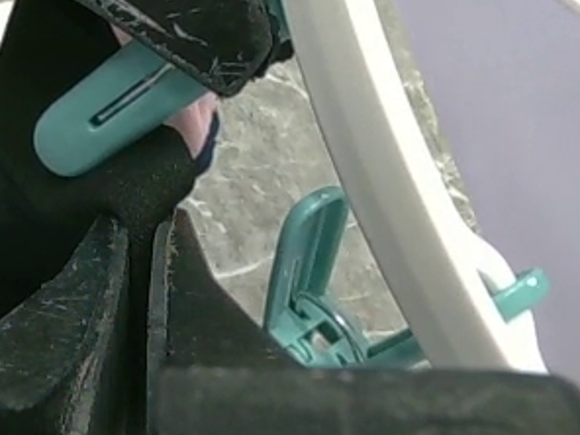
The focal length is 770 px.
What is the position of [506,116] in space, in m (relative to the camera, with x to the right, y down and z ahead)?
(0.172, -0.083, 0.646)

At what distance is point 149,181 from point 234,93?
26 mm

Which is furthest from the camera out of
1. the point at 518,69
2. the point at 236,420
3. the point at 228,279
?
the point at 518,69

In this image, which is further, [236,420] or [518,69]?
[518,69]

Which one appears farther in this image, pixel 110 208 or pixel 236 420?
pixel 110 208

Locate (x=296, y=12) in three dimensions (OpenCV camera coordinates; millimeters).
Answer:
(1, -30, 113)

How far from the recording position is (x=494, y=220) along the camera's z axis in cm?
66.9

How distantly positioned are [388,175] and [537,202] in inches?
21.80

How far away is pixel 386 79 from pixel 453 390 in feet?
0.262

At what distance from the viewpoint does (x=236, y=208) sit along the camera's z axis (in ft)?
1.862

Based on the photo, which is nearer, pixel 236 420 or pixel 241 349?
pixel 236 420

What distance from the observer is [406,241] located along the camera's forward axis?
0.368 feet

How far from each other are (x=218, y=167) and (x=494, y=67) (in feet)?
0.808

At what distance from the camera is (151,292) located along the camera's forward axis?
0.327 ft

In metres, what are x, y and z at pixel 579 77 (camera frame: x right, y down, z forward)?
(0.209, -0.104, 0.591)

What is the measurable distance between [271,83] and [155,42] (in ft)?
1.649

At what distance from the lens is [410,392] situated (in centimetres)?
3.5

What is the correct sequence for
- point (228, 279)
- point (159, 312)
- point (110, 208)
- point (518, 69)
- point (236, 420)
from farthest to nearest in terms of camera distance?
1. point (518, 69)
2. point (228, 279)
3. point (110, 208)
4. point (159, 312)
5. point (236, 420)

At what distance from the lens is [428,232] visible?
0.111 metres

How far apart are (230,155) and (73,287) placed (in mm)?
483

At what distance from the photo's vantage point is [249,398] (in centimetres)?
3.4

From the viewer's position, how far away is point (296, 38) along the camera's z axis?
115 mm

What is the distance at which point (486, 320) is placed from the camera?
0.119 metres
